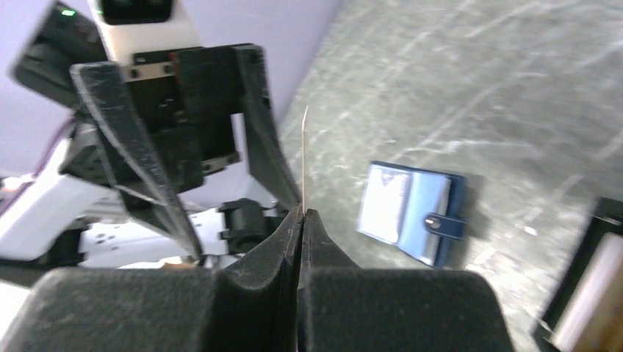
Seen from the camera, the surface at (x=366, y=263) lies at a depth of 45.2 centimeters.
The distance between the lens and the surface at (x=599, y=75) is 26.6 centimeters.
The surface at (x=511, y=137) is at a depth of 31.6 centimeters.
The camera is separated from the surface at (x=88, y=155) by 29.1 centimeters.
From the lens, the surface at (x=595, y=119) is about 26.3 centimeters away.
